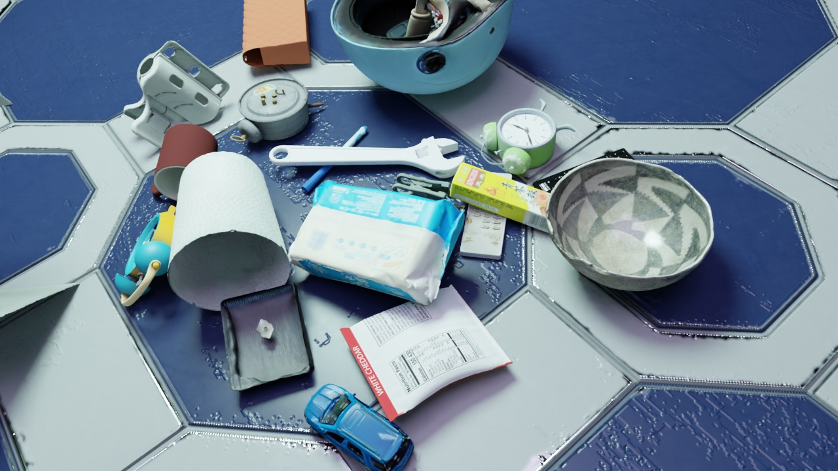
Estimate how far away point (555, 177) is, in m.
0.794
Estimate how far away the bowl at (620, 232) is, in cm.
69.0
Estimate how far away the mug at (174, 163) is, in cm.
84.1
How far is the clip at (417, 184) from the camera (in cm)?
80.1
